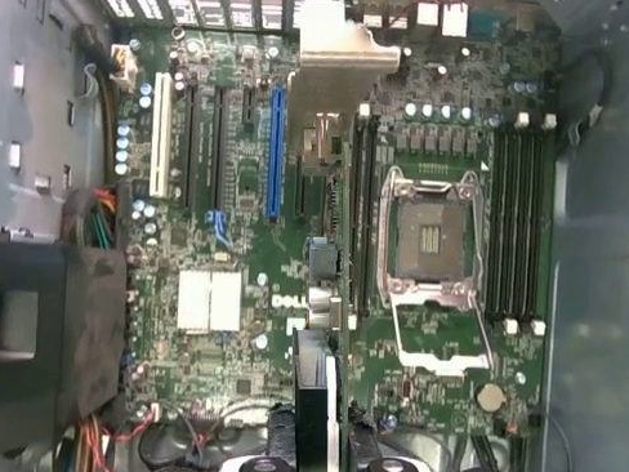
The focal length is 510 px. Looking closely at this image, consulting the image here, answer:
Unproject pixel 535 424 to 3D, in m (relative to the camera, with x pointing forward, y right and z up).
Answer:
(0.371, 0.164, -0.140)

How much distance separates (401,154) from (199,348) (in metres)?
0.205

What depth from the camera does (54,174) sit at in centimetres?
28.6

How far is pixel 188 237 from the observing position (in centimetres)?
36.4

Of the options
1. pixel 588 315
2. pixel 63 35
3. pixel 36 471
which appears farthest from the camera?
pixel 588 315

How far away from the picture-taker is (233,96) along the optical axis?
37.3 cm

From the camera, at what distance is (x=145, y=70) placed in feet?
1.210

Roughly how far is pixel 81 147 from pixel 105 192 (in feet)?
0.104

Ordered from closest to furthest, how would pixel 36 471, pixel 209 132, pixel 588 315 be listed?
1. pixel 36 471
2. pixel 588 315
3. pixel 209 132

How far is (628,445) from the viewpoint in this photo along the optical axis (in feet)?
0.907

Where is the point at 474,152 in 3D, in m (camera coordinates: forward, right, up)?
(0.378, 0.116, 0.060)

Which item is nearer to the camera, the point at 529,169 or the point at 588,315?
the point at 588,315

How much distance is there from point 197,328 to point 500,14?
0.311 meters

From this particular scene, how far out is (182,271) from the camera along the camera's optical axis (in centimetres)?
35.8

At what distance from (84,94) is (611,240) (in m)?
0.342

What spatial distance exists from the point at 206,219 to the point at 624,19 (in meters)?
0.290

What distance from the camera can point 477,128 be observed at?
1.261ft

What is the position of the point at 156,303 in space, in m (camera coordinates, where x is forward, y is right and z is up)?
(0.360, -0.114, -0.049)

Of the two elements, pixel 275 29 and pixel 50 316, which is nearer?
pixel 50 316

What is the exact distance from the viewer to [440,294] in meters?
0.366

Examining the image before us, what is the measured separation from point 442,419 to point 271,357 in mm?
135

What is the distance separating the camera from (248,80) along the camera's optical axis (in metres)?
0.375

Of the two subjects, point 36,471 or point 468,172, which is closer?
point 36,471
